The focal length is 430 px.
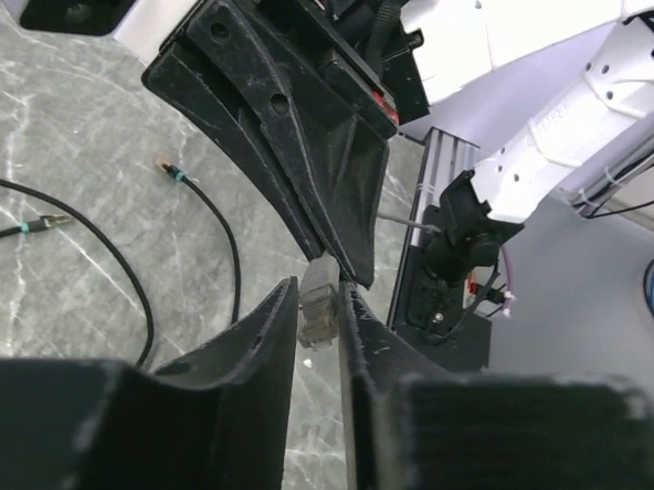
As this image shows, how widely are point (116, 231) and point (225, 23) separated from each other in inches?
14.68

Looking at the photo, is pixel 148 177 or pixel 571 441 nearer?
pixel 571 441

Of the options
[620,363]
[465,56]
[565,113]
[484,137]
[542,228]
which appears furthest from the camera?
[484,137]

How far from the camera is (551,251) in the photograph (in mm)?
662

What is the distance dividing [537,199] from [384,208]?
230 mm

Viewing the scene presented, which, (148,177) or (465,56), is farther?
(148,177)

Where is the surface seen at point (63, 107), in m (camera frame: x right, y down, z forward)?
(-0.330, -0.172, 0.541)

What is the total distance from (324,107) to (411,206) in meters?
0.458

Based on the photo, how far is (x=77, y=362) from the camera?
3.6cm

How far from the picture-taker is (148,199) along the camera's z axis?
50.4 centimetres

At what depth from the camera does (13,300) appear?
1.318 feet

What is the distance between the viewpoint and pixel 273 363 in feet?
0.282

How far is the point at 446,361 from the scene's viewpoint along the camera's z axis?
0.497 m

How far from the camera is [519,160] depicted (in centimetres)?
39.9

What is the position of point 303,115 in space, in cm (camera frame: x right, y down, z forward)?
(-1.0, -5.6, 18.5)

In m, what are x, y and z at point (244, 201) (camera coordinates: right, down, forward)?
(-0.103, -0.055, 0.543)

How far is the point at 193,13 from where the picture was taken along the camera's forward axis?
0.167m

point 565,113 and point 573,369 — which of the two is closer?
point 565,113

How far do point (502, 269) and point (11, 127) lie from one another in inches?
25.48

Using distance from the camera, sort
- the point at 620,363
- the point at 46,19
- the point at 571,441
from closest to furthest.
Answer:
the point at 571,441
the point at 46,19
the point at 620,363

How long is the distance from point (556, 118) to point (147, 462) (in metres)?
0.412

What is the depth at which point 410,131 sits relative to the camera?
74.6 cm

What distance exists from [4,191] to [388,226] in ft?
1.463
